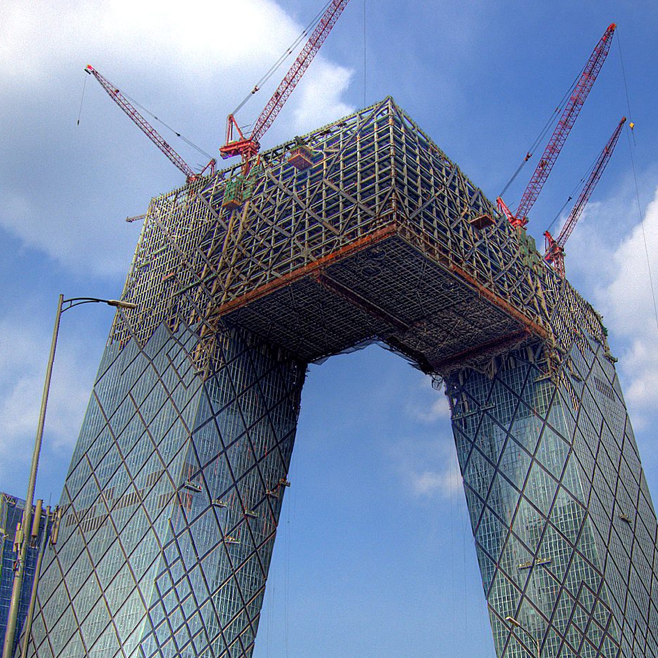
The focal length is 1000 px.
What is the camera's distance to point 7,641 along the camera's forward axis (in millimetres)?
30367

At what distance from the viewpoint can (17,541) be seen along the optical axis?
3513cm

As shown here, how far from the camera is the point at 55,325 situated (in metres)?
36.0

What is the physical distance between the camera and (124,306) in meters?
38.0

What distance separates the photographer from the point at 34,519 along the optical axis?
32.2 meters
